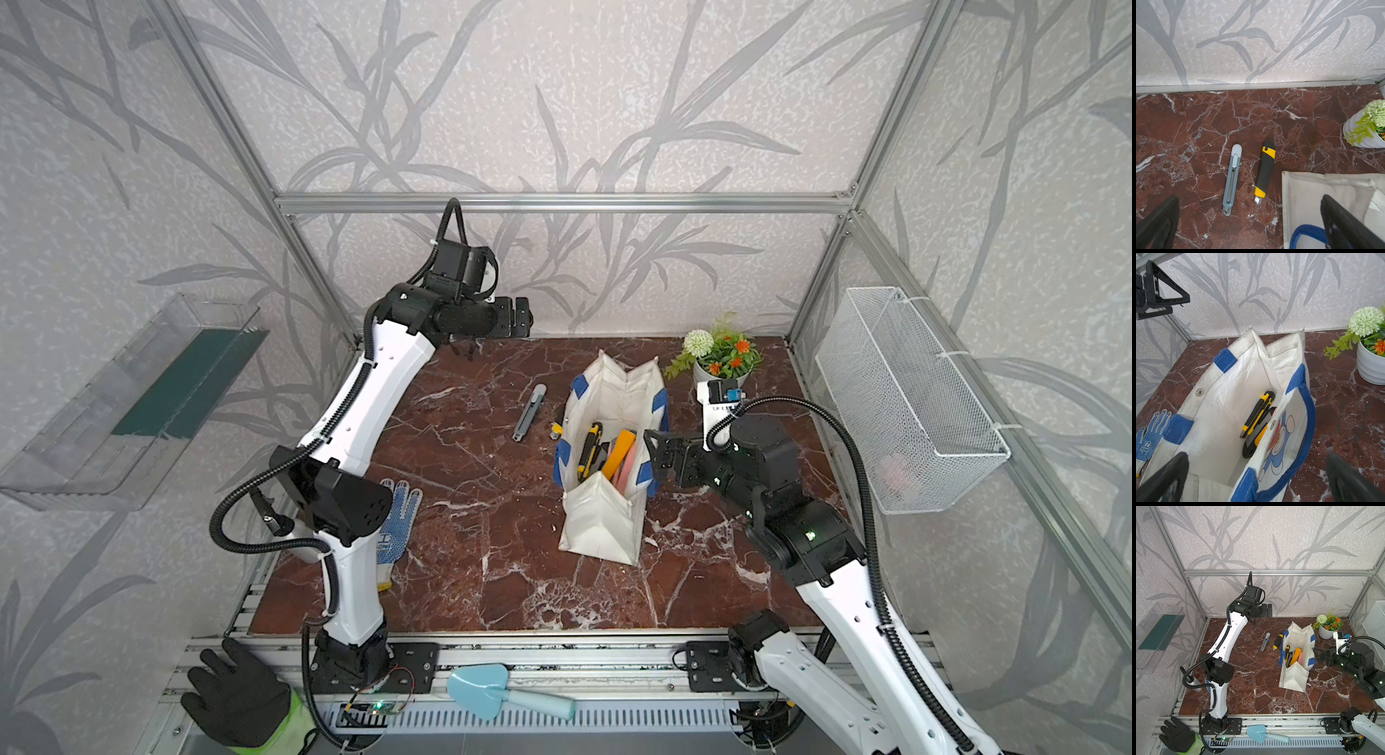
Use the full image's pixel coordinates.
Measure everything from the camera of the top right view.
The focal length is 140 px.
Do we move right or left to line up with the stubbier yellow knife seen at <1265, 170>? right
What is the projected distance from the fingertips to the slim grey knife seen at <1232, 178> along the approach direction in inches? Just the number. 8.1
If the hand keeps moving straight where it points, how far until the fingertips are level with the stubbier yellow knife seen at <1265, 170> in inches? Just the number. 8.9
